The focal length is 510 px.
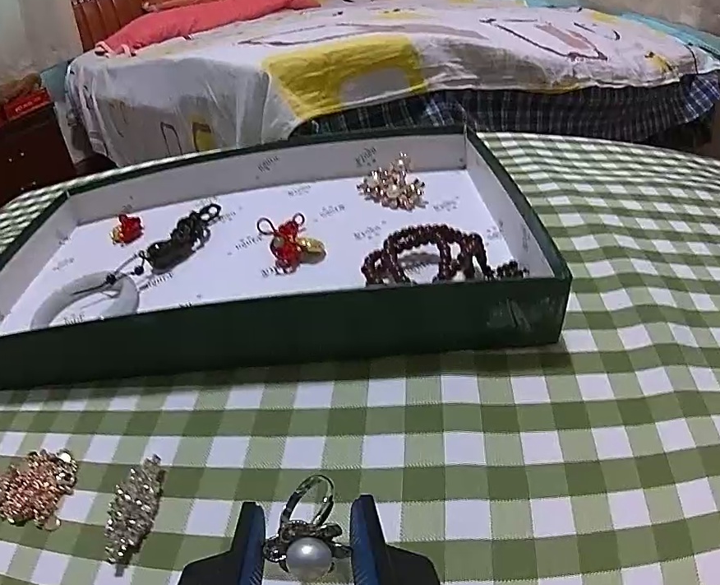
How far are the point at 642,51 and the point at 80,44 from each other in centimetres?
223.5

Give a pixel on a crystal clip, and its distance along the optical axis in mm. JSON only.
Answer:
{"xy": [136, 511], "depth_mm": 148}

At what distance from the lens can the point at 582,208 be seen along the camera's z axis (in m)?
0.32

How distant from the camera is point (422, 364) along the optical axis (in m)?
0.21

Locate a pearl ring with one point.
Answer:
(308,540)

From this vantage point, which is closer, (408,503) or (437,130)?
(408,503)

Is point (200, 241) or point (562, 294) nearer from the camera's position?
point (562, 294)

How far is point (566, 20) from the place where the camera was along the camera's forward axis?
1091mm

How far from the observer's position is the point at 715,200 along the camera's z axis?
13.18 inches

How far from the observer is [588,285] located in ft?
0.80

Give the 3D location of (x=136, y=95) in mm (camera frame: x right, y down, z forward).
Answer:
(-465, -452, 970)

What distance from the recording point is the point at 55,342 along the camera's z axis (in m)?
0.20

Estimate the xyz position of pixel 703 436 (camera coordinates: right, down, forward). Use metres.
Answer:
(0.137, 0.048, 0.160)

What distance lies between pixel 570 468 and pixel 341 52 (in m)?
0.56

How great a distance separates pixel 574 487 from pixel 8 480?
0.22 meters

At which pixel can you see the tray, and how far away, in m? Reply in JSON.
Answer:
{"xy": [528, 322], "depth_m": 0.200}

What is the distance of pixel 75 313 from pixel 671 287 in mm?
340

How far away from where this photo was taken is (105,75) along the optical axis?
132.8 centimetres

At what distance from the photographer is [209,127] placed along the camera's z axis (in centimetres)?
71.2

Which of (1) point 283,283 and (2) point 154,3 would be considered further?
(2) point 154,3
